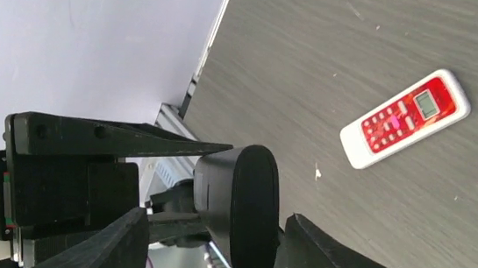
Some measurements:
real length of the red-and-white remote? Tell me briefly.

Looks like 134 millimetres.

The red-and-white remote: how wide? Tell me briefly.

Approximately 52 millimetres.

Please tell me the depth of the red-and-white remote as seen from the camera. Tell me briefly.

It's 375 millimetres away.

